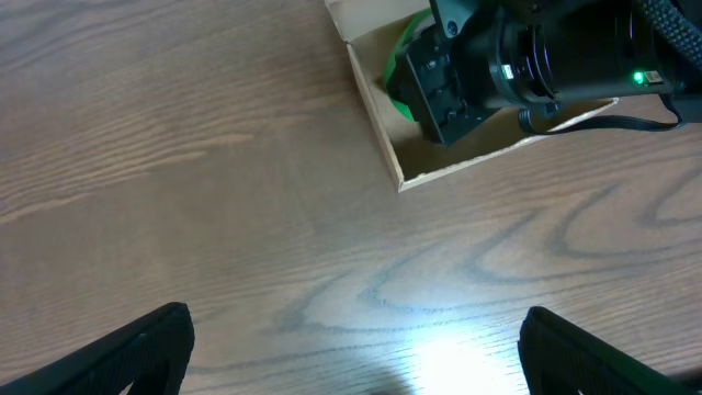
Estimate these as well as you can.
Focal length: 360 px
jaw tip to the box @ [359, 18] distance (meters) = 0.310
